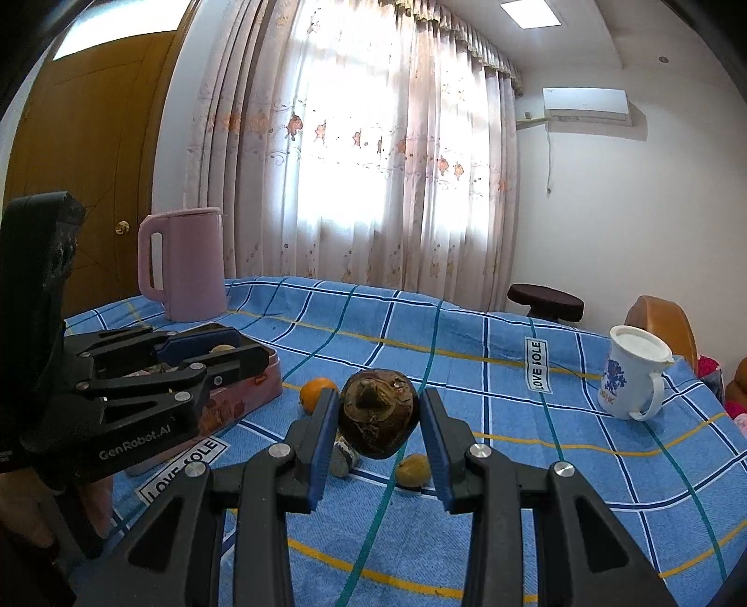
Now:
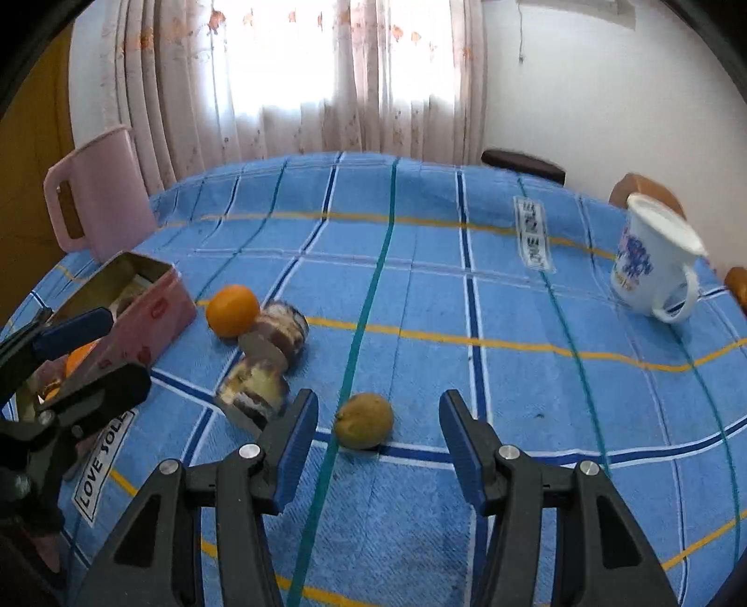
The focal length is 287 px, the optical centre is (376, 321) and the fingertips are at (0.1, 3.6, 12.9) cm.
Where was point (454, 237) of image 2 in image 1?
[478, 368]
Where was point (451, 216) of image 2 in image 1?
[477, 352]
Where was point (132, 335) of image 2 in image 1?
[236, 390]
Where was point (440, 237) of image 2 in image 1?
[468, 368]
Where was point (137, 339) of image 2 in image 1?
[238, 394]
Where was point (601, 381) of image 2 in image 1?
[577, 461]
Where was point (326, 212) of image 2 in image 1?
[383, 338]
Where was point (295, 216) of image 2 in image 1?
[357, 336]
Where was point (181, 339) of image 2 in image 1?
[269, 405]
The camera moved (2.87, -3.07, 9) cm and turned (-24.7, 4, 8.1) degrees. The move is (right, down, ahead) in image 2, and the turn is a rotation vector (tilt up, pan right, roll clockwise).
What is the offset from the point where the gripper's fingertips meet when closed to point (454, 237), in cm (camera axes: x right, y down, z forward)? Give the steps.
Match in image 1: (478, 368)
Lens distortion: small
Corrected for the turn = (478, 368) rotated by (24.7, -4, -8.1) degrees = (455, 229)
Parallax in y = 229 − 237 = -8 px, too small to triangulate
Estimated depth ≈ 27.1 cm
Right of the camera ≈ 7.8 cm
Down from the camera ≈ -8.4 cm
From the fingertips = (right, down, depth) − fingertips = (7.8, -8.4, 27.1) − (0.1, 3.6, 12.9) = (7.7, -12.0, 14.2) cm
If I closed now, would that point be between the fingertips? no
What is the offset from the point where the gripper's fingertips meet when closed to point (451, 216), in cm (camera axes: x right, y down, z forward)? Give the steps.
Match in image 1: (477, 352)
Lens distortion: small
Corrected for the turn = (477, 352) rotated by (24.7, -4, -8.1) degrees = (454, 212)
Parallax in y = 212 − 216 = -4 px, too small to triangulate
Estimated depth ≈ 28.3 cm
Right of the camera ≈ 7.9 cm
Down from the camera ≈ -11.1 cm
From the fingertips = (right, down, depth) − fingertips = (7.9, -11.1, 28.3) − (0.1, 3.6, 12.9) = (7.8, -14.7, 15.4) cm
If I closed now, would that point be between the fingertips? no
